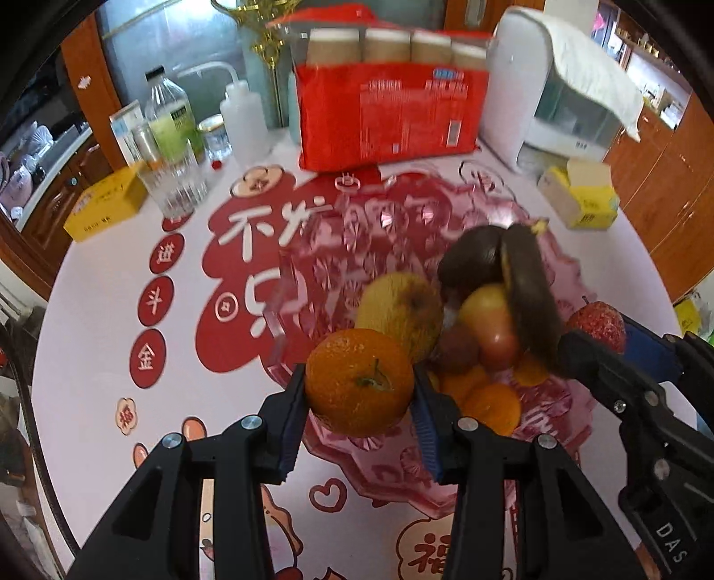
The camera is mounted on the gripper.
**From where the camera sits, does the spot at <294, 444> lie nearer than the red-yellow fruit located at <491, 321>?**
Yep

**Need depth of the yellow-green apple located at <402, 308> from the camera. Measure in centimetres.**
17.2 centimetres

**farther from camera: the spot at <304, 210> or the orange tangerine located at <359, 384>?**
The spot at <304, 210>

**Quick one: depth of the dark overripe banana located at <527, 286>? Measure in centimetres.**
15.4 centimetres

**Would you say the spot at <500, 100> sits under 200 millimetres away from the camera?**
Nope

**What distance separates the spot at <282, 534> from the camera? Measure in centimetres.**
15.4 centimetres

